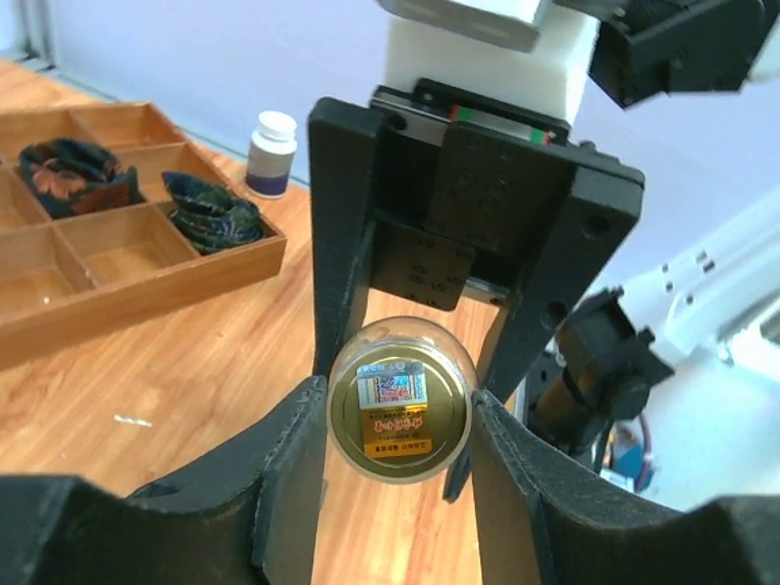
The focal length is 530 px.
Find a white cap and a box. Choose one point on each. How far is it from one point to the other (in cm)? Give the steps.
White cap: at (278, 125), depth: about 57.7 cm
Box: at (49, 284), depth: about 43.7 cm
Offset in the image plane: about 24.4 cm
Depth offset = 57.7 - 43.7 = 14.0 cm
Straight-line distance = sqrt(offset in the image plane^2 + depth offset^2) = sqrt(24.4^2 + 14.0^2) = 28.1 cm
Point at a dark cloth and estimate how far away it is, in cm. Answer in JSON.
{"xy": [76, 177], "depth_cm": 46.7}
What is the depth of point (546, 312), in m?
0.17
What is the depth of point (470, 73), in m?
0.15
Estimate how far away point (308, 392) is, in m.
0.13
